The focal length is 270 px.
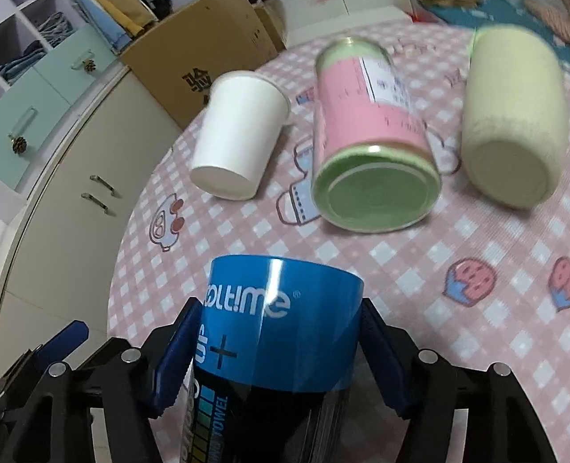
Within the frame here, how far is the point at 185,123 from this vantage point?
1062mm

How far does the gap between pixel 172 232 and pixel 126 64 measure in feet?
3.397

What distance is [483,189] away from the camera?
0.129m

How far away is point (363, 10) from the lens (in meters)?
1.087

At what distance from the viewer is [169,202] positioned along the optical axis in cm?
26.7

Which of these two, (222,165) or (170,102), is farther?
(170,102)

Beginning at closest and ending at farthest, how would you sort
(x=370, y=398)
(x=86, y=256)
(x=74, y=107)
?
1. (x=370, y=398)
2. (x=86, y=256)
3. (x=74, y=107)

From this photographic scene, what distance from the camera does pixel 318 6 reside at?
1.111 meters

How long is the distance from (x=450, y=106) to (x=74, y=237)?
84.9cm

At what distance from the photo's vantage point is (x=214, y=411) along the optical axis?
0.236 feet

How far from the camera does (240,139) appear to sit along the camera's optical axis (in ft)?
0.610

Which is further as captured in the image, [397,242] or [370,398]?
[397,242]

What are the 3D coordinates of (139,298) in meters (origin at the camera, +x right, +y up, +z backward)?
(-0.129, -0.060, -0.216)

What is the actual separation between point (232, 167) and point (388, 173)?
0.106 meters

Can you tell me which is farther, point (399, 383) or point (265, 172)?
point (265, 172)

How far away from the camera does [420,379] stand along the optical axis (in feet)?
0.214

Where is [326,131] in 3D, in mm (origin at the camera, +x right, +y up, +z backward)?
(22, 52, -135)

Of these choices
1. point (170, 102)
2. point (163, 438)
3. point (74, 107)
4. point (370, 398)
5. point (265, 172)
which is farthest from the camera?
point (170, 102)

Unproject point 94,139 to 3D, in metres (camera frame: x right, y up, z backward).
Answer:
(-0.603, 0.294, -0.684)

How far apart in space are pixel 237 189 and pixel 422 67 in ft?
0.743

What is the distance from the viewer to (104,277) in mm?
680

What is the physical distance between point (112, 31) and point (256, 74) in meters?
1.101

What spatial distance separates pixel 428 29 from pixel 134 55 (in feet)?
3.125
